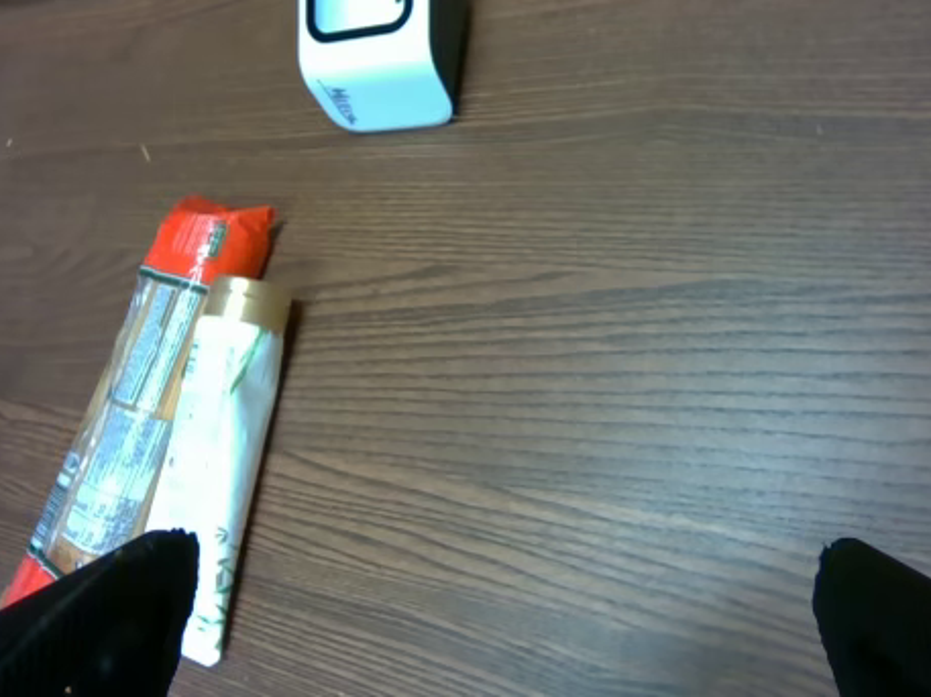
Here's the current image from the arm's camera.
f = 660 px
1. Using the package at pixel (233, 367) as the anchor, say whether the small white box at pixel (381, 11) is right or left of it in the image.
Right
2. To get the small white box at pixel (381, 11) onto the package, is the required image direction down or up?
Down
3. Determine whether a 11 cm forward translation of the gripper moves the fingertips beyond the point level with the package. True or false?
False
